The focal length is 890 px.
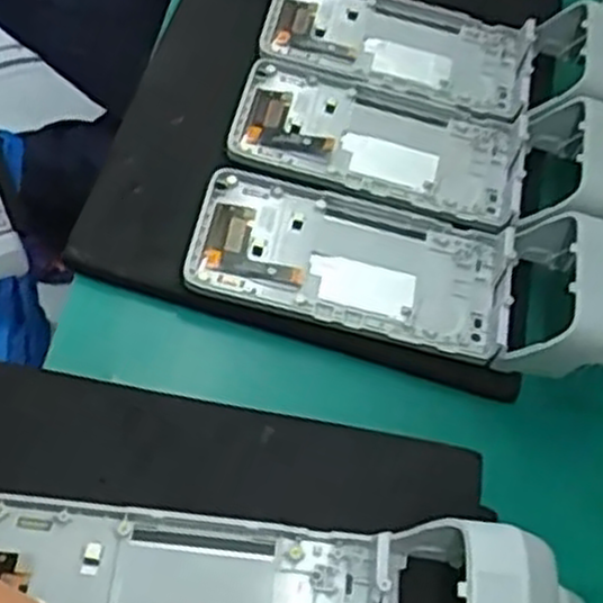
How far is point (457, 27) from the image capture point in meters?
0.582

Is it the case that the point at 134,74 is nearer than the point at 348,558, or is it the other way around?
the point at 348,558

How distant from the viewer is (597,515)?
44.1 centimetres

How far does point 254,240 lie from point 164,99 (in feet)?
0.379

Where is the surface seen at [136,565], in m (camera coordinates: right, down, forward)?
(-0.065, 0.104, 0.341)

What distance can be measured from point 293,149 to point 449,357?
0.144m

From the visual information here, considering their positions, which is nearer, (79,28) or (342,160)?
(342,160)

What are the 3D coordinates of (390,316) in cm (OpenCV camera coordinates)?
(4.5, 0.8, 45.4)

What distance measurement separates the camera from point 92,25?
941mm

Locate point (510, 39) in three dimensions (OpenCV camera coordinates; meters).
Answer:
(0.132, -0.165, 0.582)

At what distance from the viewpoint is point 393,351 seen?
1.490ft

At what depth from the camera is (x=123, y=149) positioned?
0.498m

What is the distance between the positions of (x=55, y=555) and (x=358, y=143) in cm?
29.0

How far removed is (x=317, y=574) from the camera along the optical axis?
34.5 cm

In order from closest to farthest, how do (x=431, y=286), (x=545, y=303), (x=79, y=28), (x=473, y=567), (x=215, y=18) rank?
(x=473, y=567) < (x=431, y=286) < (x=545, y=303) < (x=215, y=18) < (x=79, y=28)

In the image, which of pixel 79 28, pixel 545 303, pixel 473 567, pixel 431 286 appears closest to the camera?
pixel 473 567

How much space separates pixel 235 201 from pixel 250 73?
0.098 metres

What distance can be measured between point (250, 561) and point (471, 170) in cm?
27.7

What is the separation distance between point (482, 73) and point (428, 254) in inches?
5.82

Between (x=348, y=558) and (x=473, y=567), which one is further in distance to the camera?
(x=348, y=558)

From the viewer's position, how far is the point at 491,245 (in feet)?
1.598

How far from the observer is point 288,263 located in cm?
46.1

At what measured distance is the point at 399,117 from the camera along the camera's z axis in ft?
1.763
